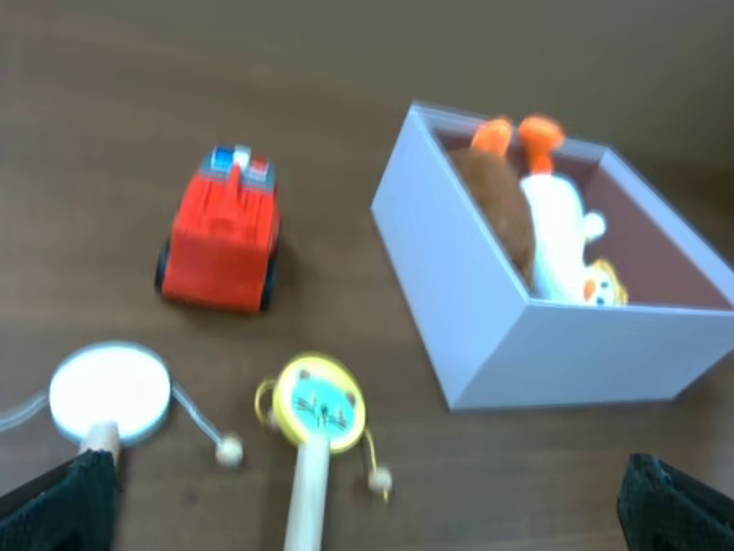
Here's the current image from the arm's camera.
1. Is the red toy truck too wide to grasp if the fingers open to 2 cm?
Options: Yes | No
Yes
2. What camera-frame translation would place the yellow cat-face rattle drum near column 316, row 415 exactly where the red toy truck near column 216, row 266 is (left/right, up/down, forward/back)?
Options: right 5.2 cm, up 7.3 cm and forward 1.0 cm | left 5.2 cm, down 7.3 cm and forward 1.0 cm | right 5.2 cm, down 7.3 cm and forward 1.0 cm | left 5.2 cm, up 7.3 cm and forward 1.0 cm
left 5.2 cm, up 7.3 cm and forward 1.0 cm
